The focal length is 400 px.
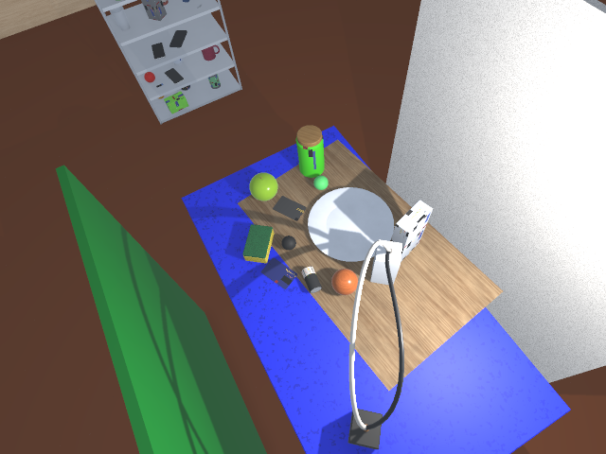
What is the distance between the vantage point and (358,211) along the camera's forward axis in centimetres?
112.6

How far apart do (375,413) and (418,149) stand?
0.969 m

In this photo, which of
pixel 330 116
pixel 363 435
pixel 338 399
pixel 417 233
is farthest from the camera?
pixel 330 116

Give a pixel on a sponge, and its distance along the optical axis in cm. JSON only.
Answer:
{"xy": [258, 243], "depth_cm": 106.0}

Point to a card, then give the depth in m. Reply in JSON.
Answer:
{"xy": [278, 273], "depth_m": 1.052}

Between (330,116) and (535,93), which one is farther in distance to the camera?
(330,116)

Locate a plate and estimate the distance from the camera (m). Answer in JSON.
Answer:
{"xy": [349, 223], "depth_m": 1.108}

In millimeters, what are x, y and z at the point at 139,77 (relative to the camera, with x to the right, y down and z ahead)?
(-1038, -954, 2512)

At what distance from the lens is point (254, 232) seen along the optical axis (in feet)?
3.536

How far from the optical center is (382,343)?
945mm

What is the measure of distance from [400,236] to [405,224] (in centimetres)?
4.2

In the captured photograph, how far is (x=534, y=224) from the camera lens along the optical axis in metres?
1.102

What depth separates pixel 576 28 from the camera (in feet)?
2.487

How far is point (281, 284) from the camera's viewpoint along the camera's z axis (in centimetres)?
103.7

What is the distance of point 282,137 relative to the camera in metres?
2.451

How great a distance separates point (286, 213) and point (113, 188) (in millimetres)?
1628

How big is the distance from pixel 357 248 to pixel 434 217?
2.129ft

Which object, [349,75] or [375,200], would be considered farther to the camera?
[349,75]

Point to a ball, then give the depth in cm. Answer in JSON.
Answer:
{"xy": [345, 282], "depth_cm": 96.0}

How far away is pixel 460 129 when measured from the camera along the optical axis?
1192mm

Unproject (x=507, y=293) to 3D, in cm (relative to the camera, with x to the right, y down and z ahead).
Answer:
(71.2, 23.2, 137.3)
